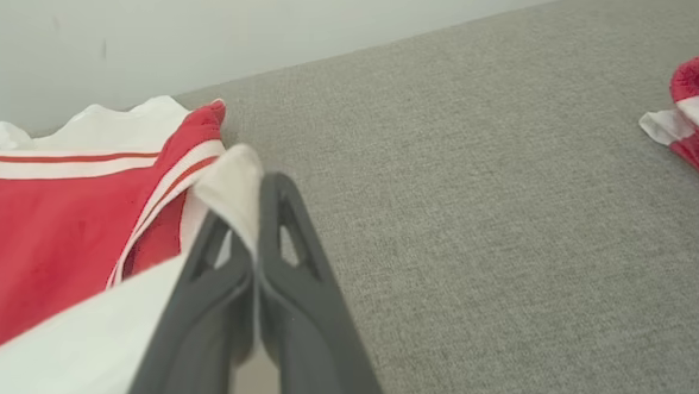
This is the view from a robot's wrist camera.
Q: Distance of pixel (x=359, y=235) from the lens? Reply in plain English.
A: Looking through the camera, pixel (x=359, y=235) is about 24.7 cm away.
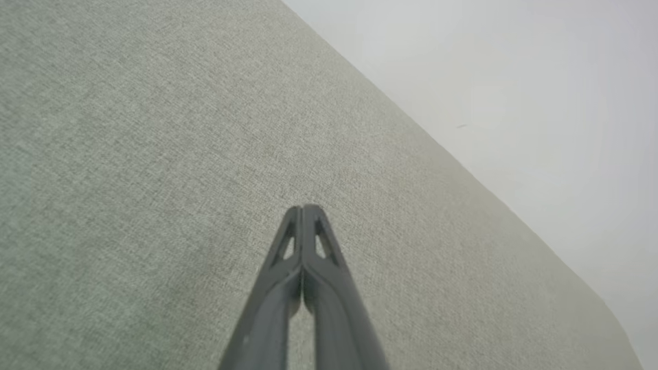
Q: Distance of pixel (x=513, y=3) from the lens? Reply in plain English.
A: Looking through the camera, pixel (x=513, y=3) is about 52.5 cm away.
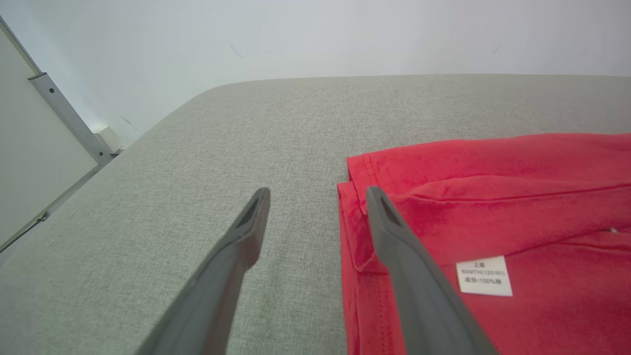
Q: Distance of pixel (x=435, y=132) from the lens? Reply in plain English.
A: Looking through the camera, pixel (x=435, y=132) is about 22.9 cm away.
